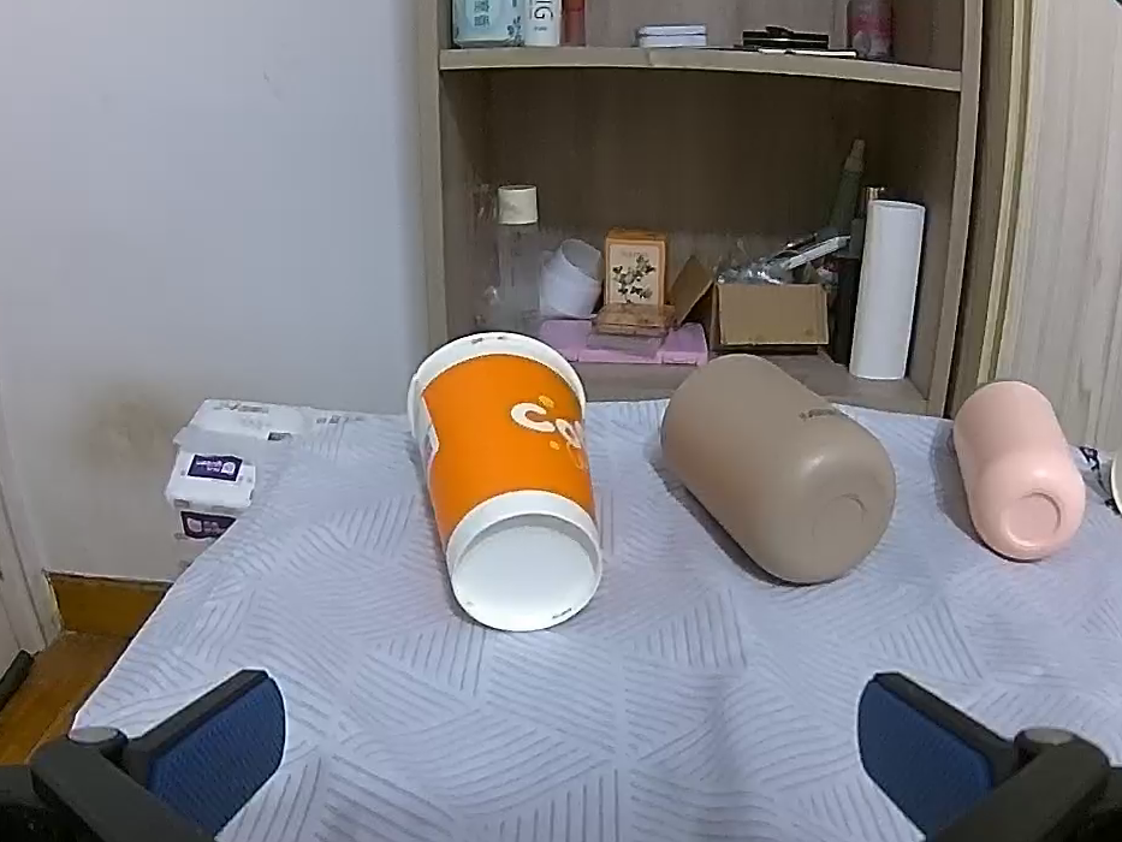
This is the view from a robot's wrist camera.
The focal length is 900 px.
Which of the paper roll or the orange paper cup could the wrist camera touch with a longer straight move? The paper roll
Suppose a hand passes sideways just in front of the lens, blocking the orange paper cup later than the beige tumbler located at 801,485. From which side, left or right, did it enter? Right
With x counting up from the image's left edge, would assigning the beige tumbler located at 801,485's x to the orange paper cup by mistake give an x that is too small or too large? Too large
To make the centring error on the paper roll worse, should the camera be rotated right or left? Left
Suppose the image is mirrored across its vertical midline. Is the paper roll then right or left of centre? Left
